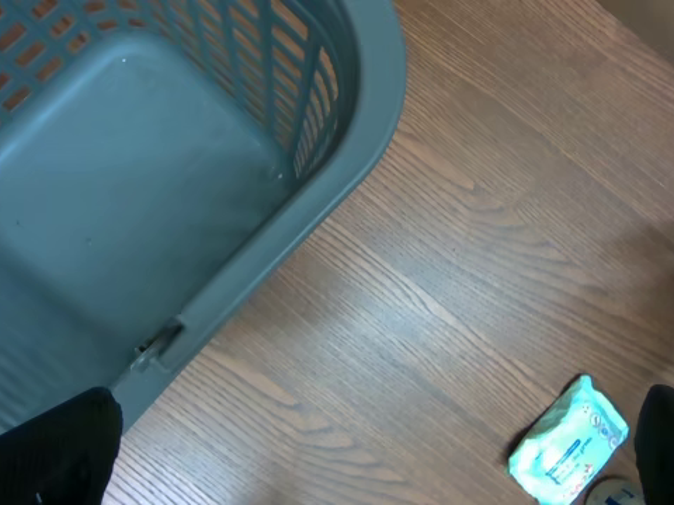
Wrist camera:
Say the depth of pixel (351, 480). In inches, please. Roughly 17.6 in.
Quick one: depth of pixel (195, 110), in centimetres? The depth is 45.2 cm.
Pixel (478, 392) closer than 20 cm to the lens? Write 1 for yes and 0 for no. 0
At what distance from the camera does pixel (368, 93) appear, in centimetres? Estimated at 18.5 cm.
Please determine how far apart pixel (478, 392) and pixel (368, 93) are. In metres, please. It comes to 0.368 m.
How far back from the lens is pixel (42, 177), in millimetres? That's 440 mm.
